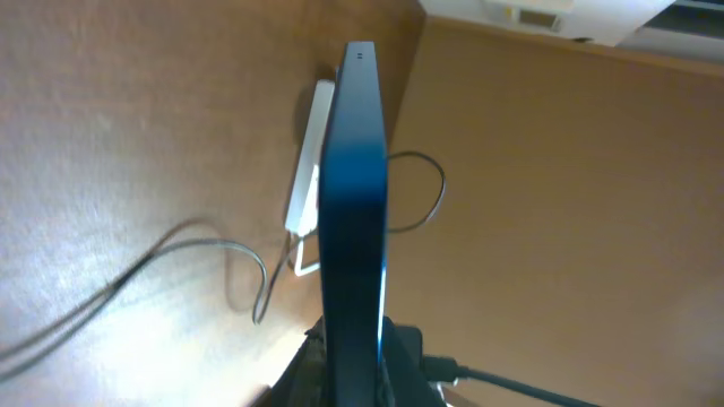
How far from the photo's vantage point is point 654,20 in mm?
653

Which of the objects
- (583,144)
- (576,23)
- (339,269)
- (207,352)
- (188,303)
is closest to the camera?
(339,269)

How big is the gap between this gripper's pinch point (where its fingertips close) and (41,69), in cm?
22.6

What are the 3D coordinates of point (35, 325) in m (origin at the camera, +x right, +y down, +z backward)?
(-0.214, 0.079, -0.238)

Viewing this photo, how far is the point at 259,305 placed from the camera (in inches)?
20.53

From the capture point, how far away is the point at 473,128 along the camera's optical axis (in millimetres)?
775

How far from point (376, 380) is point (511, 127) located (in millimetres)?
767

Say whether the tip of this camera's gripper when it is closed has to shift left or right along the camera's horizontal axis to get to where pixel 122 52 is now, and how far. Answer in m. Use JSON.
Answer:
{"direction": "left", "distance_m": 0.152}

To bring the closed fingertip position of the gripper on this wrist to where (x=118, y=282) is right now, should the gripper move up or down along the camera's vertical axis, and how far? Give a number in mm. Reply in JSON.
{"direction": "down", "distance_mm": 27}

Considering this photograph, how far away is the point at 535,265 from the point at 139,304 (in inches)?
27.78

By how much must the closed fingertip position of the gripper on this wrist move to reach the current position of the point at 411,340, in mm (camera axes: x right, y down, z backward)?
(32, 54, -139)

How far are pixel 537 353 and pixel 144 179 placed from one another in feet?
2.650

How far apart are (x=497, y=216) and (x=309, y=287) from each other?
1.355ft

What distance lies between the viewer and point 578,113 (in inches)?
27.87

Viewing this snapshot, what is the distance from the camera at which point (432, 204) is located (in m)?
0.820

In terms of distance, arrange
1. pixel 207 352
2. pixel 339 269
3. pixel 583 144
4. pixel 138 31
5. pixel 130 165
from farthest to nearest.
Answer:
pixel 583 144 → pixel 207 352 → pixel 130 165 → pixel 138 31 → pixel 339 269

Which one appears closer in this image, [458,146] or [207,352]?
[207,352]

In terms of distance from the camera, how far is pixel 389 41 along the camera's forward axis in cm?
64.2

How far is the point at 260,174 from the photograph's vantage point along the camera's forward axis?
417mm

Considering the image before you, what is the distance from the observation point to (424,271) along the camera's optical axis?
2.751 ft

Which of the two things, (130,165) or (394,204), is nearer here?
(130,165)

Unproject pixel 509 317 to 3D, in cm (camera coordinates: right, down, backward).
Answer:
(31.6, 24.3, -78.7)

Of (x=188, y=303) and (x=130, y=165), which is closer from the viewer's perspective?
(x=130, y=165)

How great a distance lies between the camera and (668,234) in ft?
2.207

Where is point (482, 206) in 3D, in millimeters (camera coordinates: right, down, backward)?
(254, 5, -780)

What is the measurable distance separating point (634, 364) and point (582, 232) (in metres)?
0.280

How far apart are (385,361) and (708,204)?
0.844 metres
